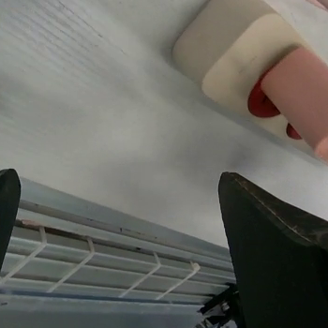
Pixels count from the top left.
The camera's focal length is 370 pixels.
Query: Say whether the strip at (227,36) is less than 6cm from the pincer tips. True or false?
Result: false
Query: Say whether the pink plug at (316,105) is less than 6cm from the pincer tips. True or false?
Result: false
